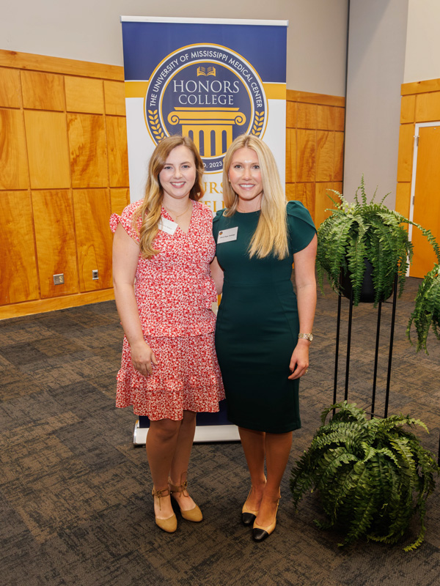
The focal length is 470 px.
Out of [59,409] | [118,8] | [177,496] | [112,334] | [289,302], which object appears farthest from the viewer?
[118,8]

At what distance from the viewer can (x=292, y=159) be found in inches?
293

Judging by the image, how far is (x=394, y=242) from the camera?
6.13ft

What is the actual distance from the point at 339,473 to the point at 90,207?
480 cm

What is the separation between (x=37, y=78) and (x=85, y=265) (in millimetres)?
2149

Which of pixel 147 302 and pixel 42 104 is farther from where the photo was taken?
pixel 42 104

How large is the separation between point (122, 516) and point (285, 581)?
78 centimetres

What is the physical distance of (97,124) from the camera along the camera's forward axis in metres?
5.68

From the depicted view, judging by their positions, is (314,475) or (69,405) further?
(69,405)

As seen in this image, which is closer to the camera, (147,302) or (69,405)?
(147,302)

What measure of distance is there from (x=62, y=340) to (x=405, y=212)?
16.7 feet

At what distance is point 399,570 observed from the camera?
1.75 meters

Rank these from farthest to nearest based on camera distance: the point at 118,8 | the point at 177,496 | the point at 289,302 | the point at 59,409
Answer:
1. the point at 118,8
2. the point at 59,409
3. the point at 177,496
4. the point at 289,302

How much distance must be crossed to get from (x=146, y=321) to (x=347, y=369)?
106 cm

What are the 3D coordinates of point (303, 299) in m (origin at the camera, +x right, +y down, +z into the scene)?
(0.31, 0.02, 1.74)

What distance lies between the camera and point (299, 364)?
1739mm

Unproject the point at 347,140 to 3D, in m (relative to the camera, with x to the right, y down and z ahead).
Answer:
(2.15, -2.57, 7.95)

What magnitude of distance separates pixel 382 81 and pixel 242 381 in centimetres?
678

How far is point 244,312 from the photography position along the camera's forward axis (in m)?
1.74

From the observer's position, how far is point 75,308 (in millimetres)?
5793

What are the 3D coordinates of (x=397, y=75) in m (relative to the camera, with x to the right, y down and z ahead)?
(2.56, -3.15, 6.84)

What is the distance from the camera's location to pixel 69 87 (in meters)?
5.37

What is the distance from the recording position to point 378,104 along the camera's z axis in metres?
7.27
